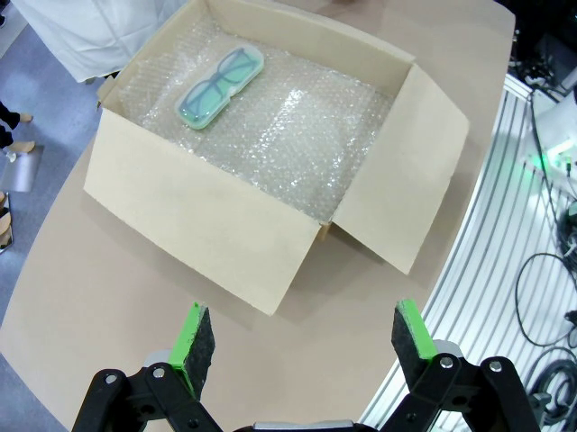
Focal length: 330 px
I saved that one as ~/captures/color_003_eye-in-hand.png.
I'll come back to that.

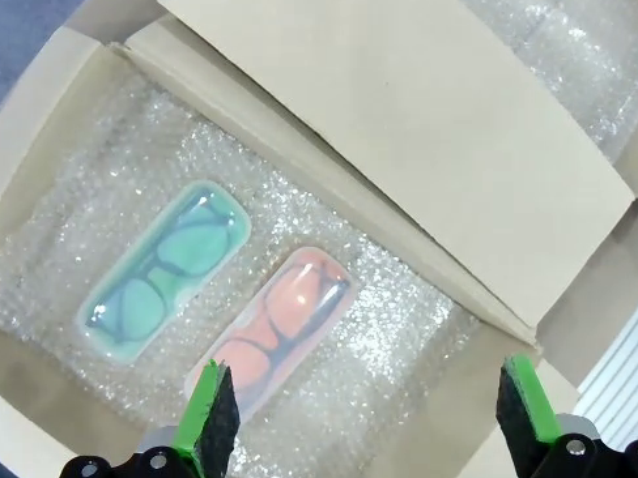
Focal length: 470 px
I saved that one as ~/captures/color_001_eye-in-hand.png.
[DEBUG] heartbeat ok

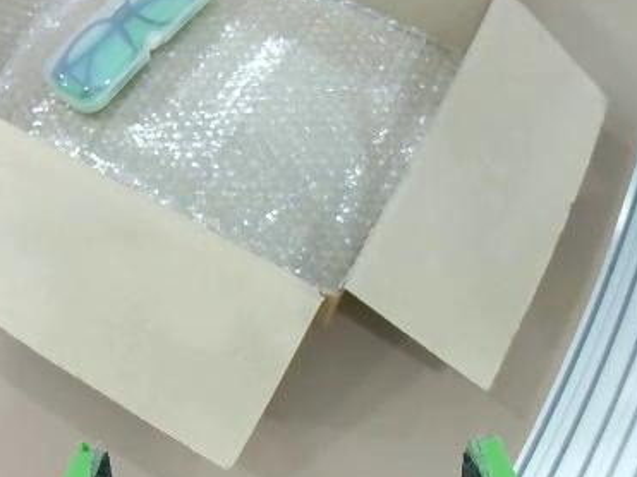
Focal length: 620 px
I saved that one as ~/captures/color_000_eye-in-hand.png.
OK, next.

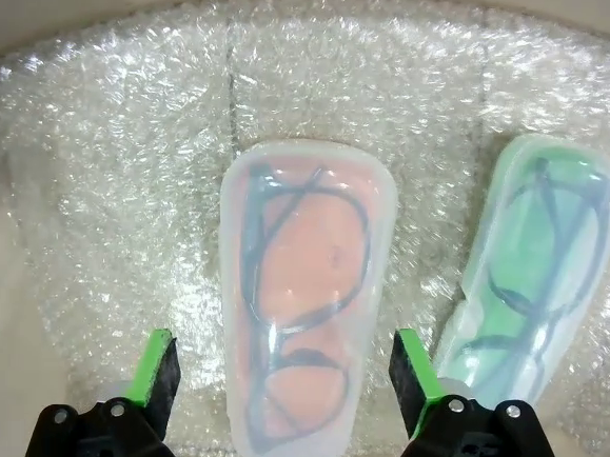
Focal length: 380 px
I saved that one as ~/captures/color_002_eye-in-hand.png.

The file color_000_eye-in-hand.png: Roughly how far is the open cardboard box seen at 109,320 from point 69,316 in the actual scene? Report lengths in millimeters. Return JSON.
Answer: {"answer_mm": 30}
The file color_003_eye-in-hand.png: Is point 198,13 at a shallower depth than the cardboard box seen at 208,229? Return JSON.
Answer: {"answer": false}
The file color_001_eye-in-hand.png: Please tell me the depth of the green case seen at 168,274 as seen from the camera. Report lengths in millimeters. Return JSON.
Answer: {"answer_mm": 365}
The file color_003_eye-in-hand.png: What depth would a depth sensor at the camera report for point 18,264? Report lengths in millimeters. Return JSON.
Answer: {"answer_mm": 1436}
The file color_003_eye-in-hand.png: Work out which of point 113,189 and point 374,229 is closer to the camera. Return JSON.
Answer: {"answer": "point 374,229"}
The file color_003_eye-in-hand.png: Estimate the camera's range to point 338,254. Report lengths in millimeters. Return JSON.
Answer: {"answer_mm": 430}
